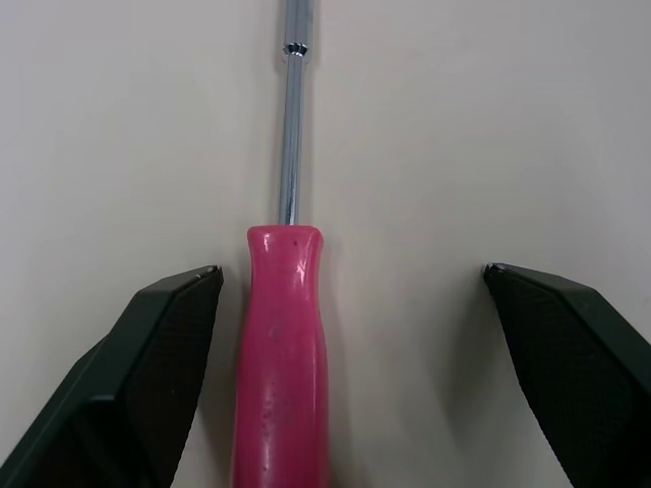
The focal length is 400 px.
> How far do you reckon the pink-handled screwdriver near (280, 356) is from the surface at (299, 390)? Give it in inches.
0.3 inches
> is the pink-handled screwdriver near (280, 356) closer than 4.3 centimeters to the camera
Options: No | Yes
No
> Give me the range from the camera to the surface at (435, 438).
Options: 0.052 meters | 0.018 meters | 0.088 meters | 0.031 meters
0.088 meters
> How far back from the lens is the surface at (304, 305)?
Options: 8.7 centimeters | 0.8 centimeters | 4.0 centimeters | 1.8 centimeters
8.7 centimeters
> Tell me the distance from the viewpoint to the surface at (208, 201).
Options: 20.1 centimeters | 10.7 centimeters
10.7 centimeters
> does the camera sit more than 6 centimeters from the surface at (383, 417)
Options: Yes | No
Yes
